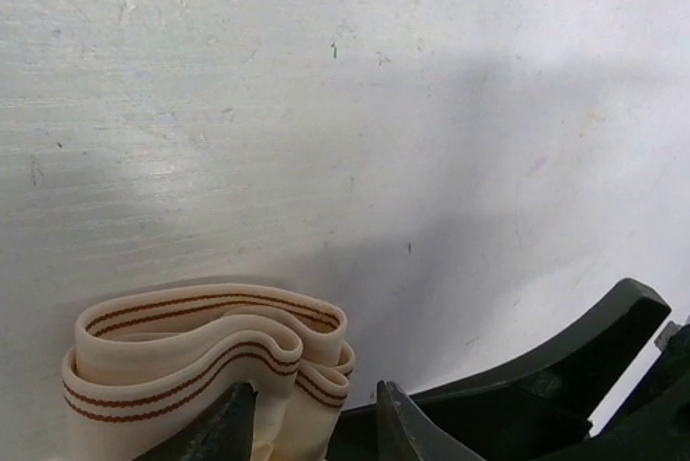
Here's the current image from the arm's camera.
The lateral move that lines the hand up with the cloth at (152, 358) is 35 millimeters left.
